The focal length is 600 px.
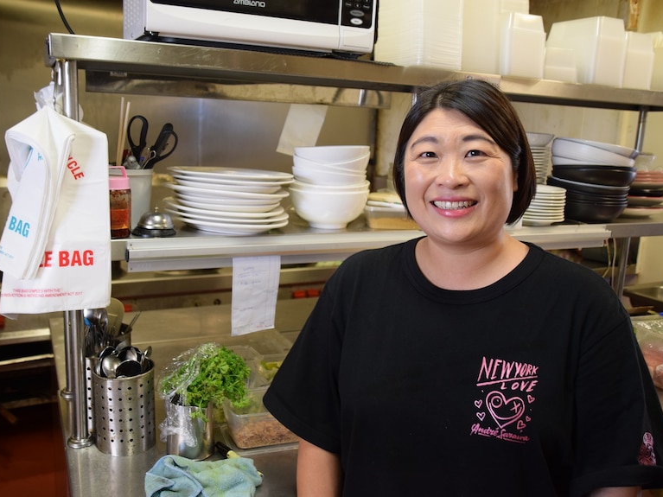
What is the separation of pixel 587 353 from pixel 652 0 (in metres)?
3.34

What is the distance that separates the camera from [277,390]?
4.34ft

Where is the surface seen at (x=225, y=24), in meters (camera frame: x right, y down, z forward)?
(-0.27, -0.56, 1.49)

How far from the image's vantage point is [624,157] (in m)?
2.23

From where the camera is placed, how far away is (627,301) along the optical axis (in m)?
3.21

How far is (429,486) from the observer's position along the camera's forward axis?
1.18 meters

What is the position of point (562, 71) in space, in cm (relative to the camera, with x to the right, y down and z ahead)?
(83, -64, 215)

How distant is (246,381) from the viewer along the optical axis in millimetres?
1723

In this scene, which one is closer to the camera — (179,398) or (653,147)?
(179,398)

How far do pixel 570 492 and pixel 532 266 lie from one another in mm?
442

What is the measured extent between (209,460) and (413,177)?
0.91 meters

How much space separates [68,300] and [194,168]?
522 millimetres

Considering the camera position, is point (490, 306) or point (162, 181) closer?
point (490, 306)

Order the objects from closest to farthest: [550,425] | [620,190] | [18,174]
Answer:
[550,425] < [18,174] < [620,190]

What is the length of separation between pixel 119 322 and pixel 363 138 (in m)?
2.86

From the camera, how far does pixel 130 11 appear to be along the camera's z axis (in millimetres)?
1556

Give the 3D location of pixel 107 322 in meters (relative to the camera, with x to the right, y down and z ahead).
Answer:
(-0.62, 0.21, 1.64)

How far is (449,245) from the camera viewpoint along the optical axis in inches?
47.6

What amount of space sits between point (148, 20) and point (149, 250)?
55cm

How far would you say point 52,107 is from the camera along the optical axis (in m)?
1.35

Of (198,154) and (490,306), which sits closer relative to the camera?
(490,306)

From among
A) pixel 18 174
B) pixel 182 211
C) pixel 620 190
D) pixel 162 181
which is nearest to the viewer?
pixel 18 174

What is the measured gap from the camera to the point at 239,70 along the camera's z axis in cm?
152
